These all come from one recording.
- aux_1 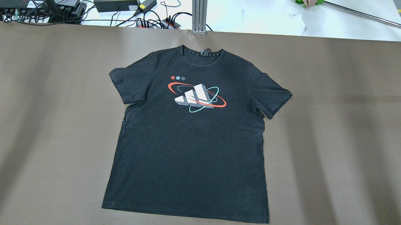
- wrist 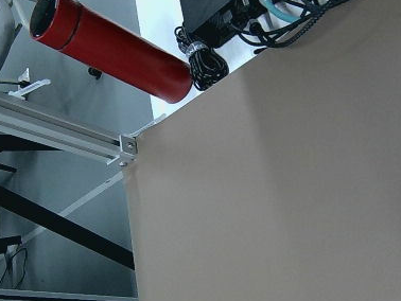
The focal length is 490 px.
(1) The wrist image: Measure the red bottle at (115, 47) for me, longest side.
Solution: approx. 228 mm
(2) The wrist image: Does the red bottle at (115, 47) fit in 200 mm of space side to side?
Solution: yes
